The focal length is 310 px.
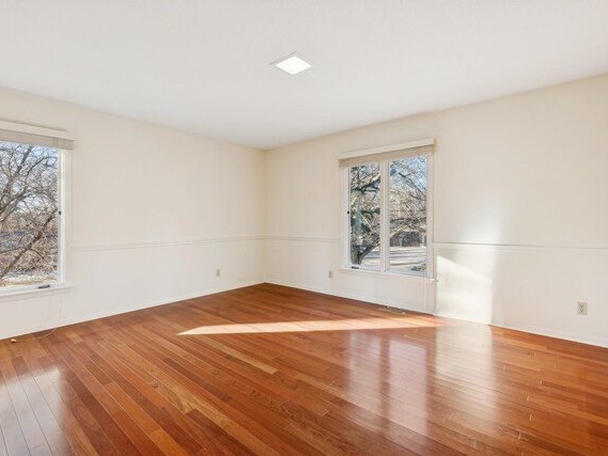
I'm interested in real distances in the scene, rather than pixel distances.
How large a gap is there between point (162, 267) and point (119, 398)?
248cm

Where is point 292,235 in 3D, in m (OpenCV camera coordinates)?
(-0.21, 0.13, 5.40)

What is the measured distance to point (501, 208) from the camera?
338 centimetres

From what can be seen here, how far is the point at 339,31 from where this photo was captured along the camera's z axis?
2158mm

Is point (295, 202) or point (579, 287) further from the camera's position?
point (295, 202)

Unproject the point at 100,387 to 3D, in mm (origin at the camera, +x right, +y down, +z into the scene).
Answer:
(-1422, 1114, 2136)

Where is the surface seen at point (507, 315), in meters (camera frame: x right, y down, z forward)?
(2.17, 0.94, 3.36)

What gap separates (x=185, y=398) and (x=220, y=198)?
3.47 metres

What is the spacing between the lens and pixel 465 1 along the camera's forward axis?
1.88 meters

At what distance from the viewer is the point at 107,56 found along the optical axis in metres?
2.41

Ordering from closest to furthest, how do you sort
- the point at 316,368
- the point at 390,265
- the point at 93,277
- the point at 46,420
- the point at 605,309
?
the point at 46,420 < the point at 316,368 < the point at 605,309 < the point at 93,277 < the point at 390,265

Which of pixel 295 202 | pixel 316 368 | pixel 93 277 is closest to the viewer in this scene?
pixel 316 368

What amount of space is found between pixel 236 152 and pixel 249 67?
2.72m

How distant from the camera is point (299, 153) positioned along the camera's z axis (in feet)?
17.2

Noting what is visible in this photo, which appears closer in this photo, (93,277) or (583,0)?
(583,0)

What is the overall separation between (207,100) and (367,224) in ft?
8.76

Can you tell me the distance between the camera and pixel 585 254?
2956 millimetres

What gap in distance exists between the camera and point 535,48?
7.88 feet

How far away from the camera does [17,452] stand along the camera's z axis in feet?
5.04

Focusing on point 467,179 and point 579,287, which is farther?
point 467,179

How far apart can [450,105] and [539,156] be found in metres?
1.05

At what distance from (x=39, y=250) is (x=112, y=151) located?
1.37m

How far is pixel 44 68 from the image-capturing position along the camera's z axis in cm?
259
